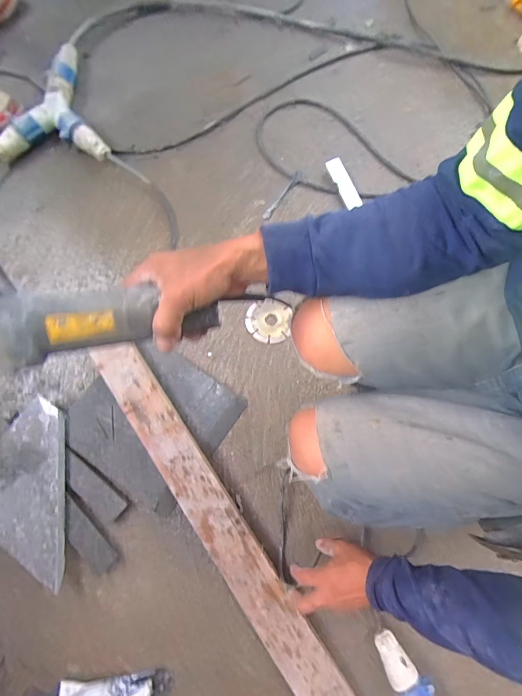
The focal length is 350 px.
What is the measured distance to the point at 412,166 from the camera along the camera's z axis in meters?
0.846

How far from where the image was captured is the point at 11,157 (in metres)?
0.924

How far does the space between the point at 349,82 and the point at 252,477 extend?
101.6 cm

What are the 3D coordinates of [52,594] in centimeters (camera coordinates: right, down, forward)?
(-36.5, 43.9, 62.1)

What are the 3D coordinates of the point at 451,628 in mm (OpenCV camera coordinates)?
(204, 302, 336)

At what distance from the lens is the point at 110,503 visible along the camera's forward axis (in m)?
0.666

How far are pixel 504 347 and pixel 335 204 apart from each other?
1.937 ft

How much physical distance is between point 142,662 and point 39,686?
176mm

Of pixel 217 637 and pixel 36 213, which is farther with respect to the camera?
pixel 36 213

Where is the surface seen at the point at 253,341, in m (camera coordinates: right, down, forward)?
(-0.011, -0.010, 0.746)

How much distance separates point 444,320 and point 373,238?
0.116 metres

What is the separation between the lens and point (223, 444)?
0.688m

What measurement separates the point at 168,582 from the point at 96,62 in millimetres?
1330

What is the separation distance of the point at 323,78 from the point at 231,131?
29.3 centimetres

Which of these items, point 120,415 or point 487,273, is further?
point 120,415

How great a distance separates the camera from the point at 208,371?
739 millimetres

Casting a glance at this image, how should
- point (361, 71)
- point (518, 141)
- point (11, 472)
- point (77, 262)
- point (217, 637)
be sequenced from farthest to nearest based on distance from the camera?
point (361, 71), point (77, 262), point (11, 472), point (217, 637), point (518, 141)

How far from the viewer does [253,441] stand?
68.5 centimetres

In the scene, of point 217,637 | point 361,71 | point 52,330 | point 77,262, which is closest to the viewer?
point 52,330

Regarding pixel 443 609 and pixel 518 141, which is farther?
pixel 443 609

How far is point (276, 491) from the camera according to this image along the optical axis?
2.142 feet

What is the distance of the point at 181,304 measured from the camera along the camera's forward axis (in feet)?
1.185

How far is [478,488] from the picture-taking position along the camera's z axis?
1.132 feet
